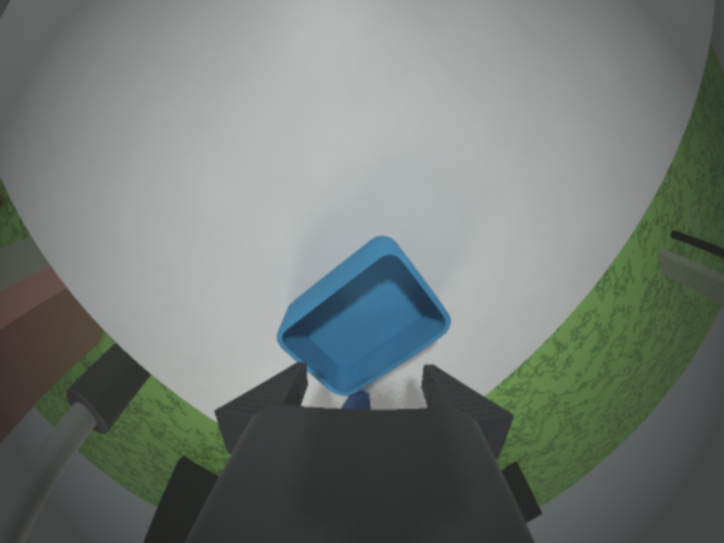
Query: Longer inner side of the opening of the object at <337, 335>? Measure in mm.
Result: 94 mm
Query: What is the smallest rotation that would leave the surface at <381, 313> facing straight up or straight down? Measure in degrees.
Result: 0 degrees
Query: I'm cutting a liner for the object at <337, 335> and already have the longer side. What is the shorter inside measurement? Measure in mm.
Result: 67 mm
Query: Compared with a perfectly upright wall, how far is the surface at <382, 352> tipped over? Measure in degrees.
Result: 1 degree
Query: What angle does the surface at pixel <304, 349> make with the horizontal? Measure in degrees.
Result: 90 degrees
